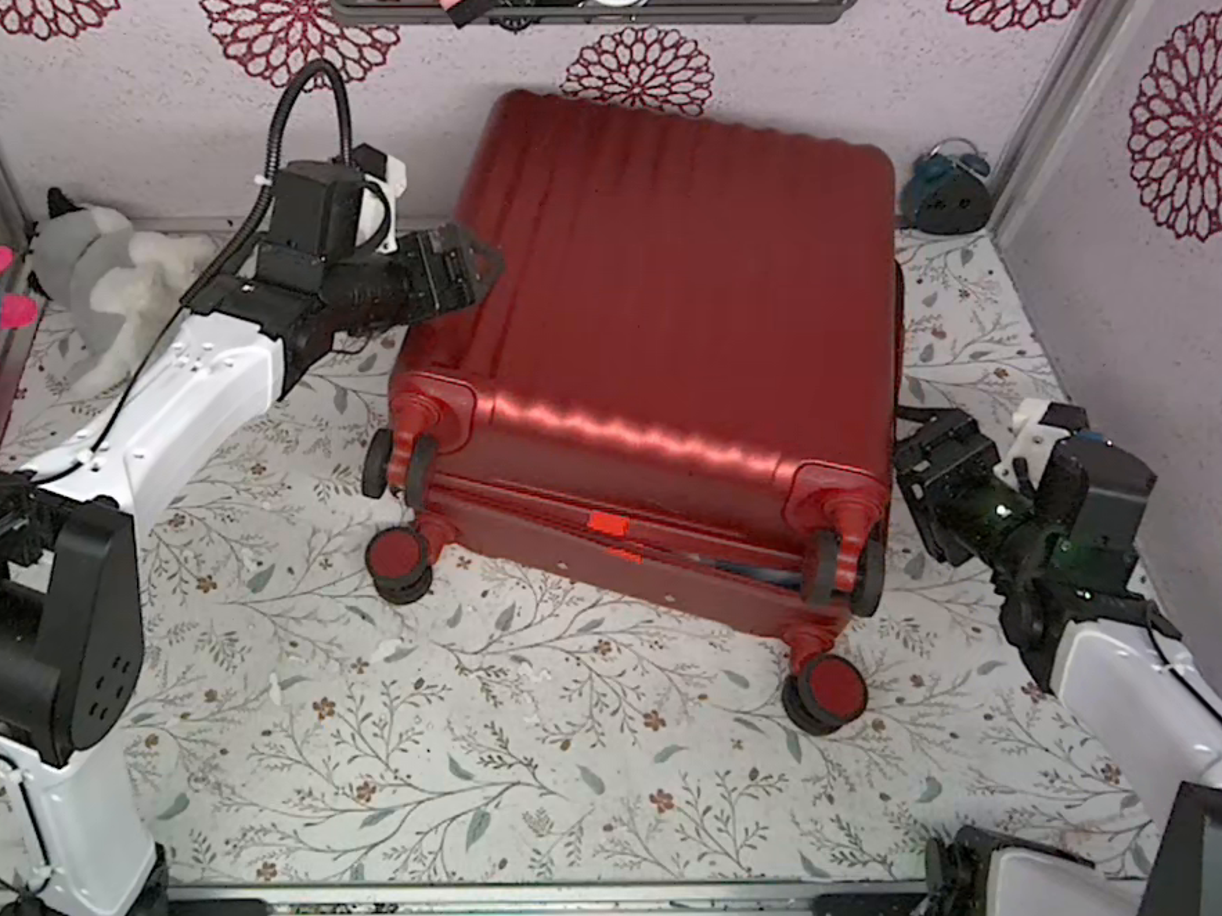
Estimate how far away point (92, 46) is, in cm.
109.1
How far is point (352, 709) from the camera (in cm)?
87.5
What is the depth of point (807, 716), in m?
0.84
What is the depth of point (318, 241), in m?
0.70
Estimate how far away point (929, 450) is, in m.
0.79
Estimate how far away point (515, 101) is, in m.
1.03
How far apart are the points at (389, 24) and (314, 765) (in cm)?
71.9
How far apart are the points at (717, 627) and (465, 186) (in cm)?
45.8
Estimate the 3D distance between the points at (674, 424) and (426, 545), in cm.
26.8
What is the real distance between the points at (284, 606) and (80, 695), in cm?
46.0
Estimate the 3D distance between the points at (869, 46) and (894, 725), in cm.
68.5
